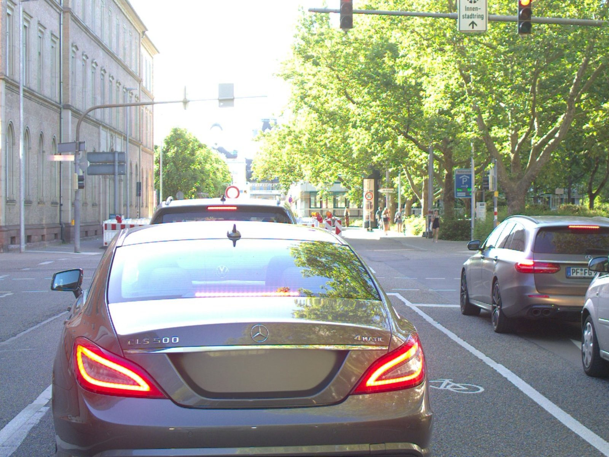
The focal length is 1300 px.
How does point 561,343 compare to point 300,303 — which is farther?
point 561,343

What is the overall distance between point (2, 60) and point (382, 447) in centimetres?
4037

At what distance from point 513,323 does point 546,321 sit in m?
0.45

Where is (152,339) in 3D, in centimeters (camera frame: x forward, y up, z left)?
(565, -48, 66)

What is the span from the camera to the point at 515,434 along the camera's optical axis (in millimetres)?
9023

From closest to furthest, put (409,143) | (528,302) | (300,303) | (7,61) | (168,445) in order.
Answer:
1. (168,445)
2. (300,303)
3. (528,302)
4. (7,61)
5. (409,143)

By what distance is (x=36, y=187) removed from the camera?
44661 millimetres

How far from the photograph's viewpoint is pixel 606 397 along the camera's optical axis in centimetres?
1090

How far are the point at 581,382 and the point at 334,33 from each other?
5951 centimetres

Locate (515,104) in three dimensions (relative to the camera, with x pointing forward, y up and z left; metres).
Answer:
(53.82, 5.05, -8.68)

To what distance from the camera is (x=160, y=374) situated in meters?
5.64

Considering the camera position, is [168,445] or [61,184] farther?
[61,184]

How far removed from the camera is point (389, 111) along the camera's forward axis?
70.9 metres

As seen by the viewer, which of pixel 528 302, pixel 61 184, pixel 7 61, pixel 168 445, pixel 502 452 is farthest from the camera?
pixel 61 184

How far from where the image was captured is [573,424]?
9462 millimetres

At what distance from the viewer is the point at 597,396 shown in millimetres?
10969

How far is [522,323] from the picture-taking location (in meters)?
16.1

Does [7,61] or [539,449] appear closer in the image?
[539,449]

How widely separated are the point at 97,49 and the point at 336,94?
49.5 ft

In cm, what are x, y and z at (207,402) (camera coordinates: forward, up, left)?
(568, -75, 42)

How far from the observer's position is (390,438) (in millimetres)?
5727

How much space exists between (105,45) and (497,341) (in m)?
51.9

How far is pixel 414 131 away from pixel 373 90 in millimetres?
3255
